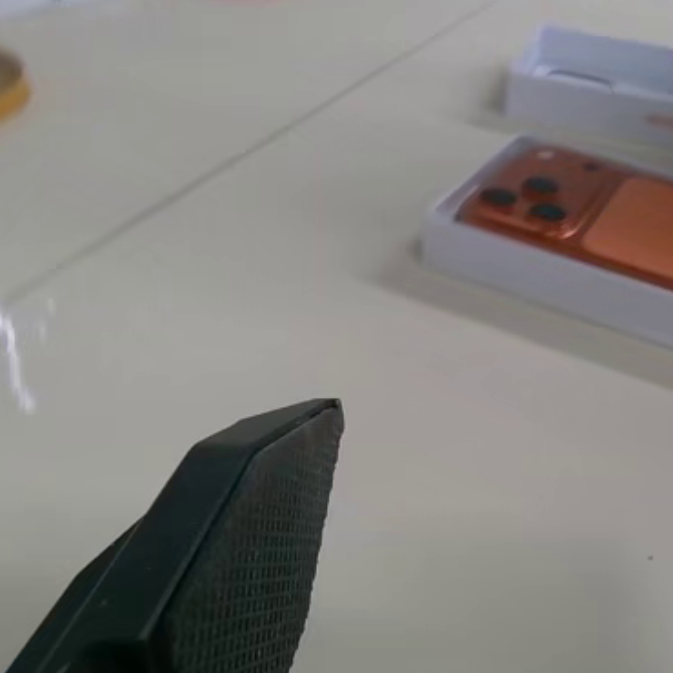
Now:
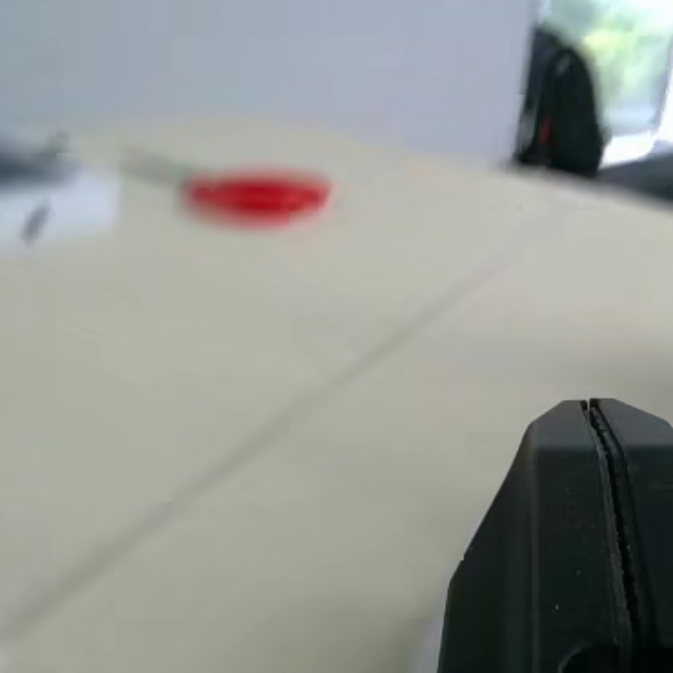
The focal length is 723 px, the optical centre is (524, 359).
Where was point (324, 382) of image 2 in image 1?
[327, 92]
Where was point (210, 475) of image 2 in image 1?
[254, 140]
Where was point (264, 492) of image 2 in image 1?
[296, 148]
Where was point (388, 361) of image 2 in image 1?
[376, 80]
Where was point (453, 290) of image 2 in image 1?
[425, 37]
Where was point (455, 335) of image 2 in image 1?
[428, 65]
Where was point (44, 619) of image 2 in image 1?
[167, 203]
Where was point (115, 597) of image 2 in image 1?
[209, 195]
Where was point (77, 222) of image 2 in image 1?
out of view
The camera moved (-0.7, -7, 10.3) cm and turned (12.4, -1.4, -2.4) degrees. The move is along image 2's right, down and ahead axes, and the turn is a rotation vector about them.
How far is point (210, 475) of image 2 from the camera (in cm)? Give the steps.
In image 1: (254, 140)
Lens distortion: small
Corrected for the turn = (254, 140) rotated by (-12.4, 1.4, 2.4) degrees = (290, 294)
Parallax in y = 294 - 475 = -181 px
Pixels from centre = 294 - 359 = -65 px
Depth = (focal length * move down - pixels from centre * move ahead) / parallax = (723 * (-7) - (-65) * 10.3) / (-181) = (-5061 - (-669.5)) / (-181) = -4391.5 / (-181) = 24.3 cm
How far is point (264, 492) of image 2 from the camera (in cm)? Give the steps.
In image 1: (296, 148)
Lens distortion: small
Corrected for the turn = (296, 148) rotated by (-12.4, 1.4, 2.4) degrees = (329, 303)
Parallax in y = 303 - 492 = -189 px
Pixels from centre = 303 - 359 = -56 px
Depth = (focal length * move down - pixels from centre * move ahead) / parallax = (723 * (-7) - (-56) * 10.3) / (-189) = (-5061 - (-576.8)) / (-189) = -4484.2 / (-189) = 23.7 cm
